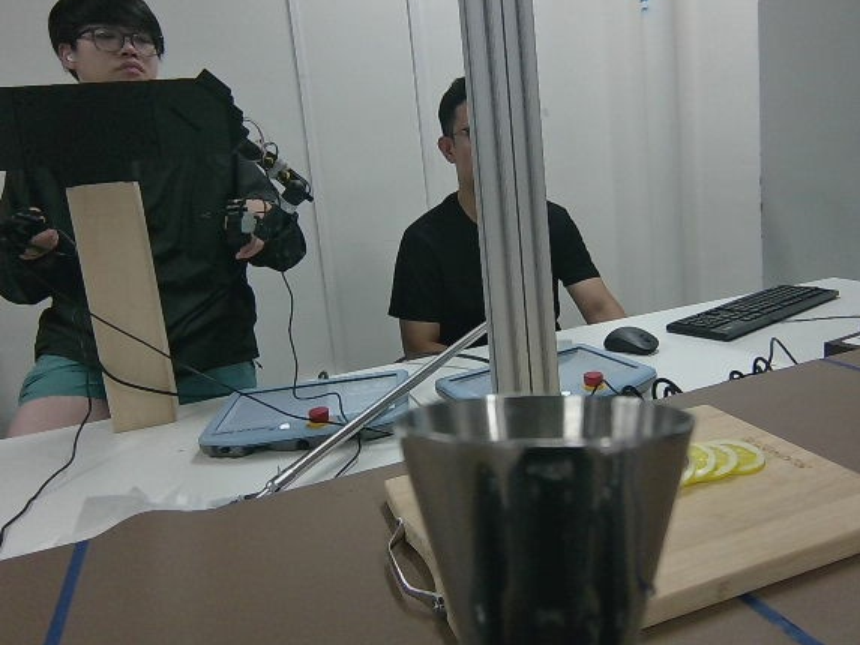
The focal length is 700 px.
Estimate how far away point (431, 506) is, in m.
0.112
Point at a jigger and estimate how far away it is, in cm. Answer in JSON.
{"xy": [545, 491], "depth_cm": 9.7}
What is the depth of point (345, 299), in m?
2.561
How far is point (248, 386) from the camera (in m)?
1.507
